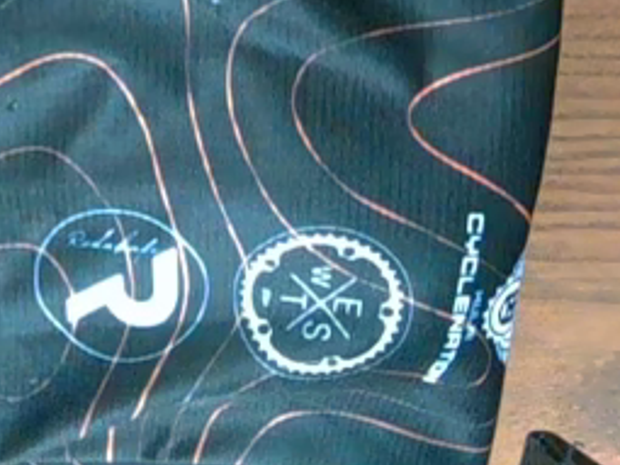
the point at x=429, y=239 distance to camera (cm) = 20
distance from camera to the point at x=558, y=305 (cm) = 24
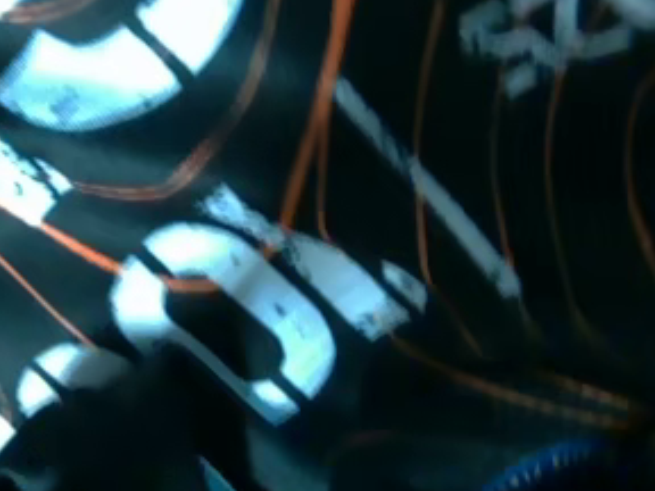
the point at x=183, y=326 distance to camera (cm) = 10
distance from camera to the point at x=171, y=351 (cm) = 11
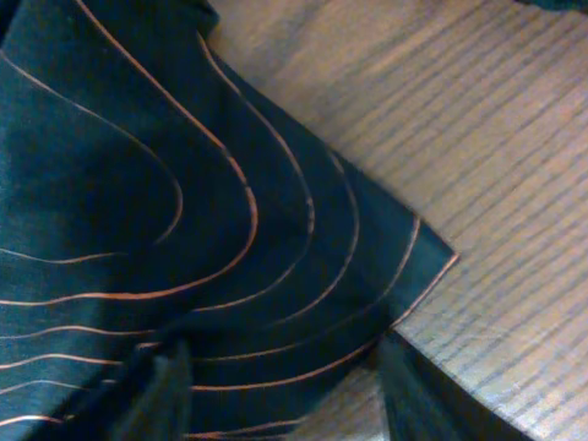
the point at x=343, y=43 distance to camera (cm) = 10
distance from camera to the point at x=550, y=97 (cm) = 10
